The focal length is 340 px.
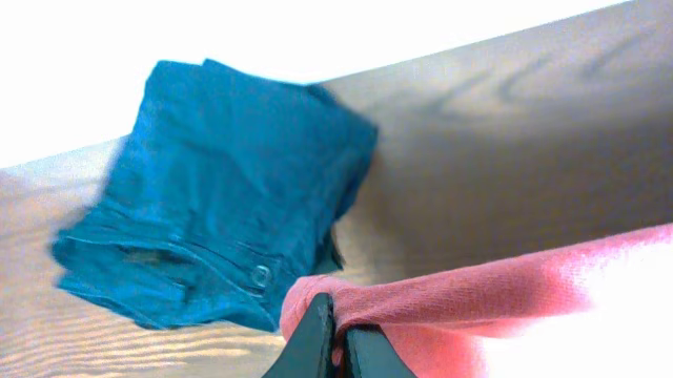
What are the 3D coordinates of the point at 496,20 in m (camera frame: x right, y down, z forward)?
(0.211, -0.227, 0.454)

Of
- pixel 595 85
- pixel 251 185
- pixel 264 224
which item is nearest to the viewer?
pixel 264 224

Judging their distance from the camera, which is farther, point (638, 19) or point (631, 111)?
point (638, 19)

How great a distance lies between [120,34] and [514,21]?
0.498m

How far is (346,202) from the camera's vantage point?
0.361 metres

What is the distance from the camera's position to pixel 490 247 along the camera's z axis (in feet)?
1.198

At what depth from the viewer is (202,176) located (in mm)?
352

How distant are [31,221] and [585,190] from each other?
745 mm

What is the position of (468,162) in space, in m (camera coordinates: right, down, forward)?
(0.154, -0.032, 0.407)

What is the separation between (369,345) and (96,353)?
0.485 metres

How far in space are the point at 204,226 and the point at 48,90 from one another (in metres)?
0.331

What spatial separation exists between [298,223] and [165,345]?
0.239 meters

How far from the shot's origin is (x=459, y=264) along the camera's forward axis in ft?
1.197

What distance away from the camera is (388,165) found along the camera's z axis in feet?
1.395

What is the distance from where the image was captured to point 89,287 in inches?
12.34

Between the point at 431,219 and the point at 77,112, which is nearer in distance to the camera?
the point at 431,219

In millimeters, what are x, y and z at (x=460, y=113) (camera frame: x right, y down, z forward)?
(154, -96, 433)

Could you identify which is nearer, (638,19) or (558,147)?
(558,147)

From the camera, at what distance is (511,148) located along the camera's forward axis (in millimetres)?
403

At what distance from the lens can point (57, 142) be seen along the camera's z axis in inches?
21.14

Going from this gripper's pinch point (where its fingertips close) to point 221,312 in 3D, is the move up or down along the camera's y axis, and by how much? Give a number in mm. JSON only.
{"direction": "down", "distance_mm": 79}

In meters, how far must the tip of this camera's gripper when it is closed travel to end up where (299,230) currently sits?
0.215

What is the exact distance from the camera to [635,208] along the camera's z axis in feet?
1.154

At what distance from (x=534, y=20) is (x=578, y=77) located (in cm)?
10.6

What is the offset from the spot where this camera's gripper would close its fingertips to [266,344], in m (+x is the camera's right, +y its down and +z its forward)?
(-0.079, 0.137, 0.277)

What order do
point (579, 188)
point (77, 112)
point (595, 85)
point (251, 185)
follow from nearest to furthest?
1. point (251, 185)
2. point (579, 188)
3. point (595, 85)
4. point (77, 112)

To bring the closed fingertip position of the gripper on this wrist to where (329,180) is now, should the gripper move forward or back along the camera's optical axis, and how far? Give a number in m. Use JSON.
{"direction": "forward", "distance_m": 0.225}
